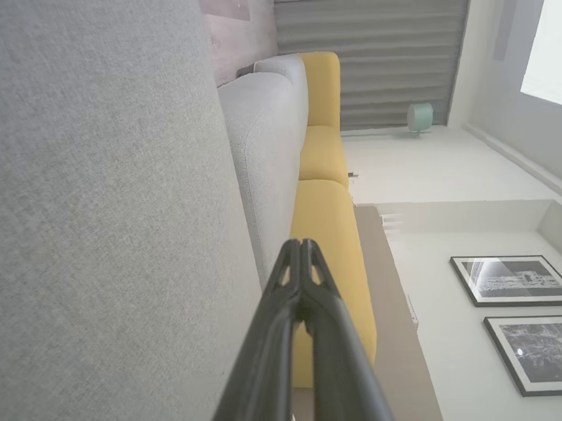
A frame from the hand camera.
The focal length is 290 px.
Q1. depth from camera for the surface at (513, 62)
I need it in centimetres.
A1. Around 267.6 centimetres.

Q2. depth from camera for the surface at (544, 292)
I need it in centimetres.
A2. Around 147.7 centimetres.

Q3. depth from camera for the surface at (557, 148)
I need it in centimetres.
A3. Around 213.8 centimetres.

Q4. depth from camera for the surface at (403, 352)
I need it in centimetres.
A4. Around 107.5 centimetres.

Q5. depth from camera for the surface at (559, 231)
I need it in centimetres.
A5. Around 175.1 centimetres.

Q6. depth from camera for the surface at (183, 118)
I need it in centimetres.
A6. Around 26.4 centimetres.

